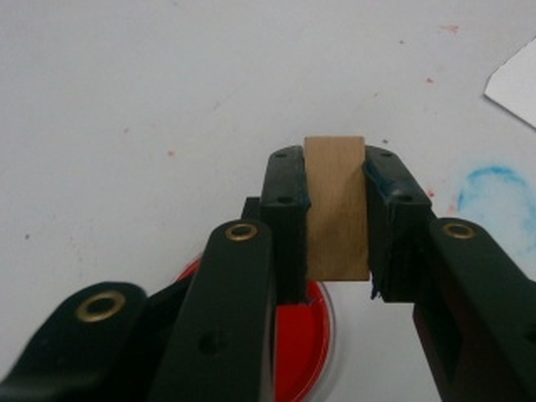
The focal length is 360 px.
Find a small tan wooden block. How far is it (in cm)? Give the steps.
Position in the image: (334, 154)
Opposite edges: (335, 137), (337, 280)
Span in the image = √((337 - 335)² + (280 - 137)²) = 143 px
Real span ≈ 3.9 cm
Distance from the camera = focal length × real span / span in the image = 360 × 3.9 / 143 = 9.8 cm
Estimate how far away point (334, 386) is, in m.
0.161
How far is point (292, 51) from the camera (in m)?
0.222
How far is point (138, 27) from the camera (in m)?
0.232
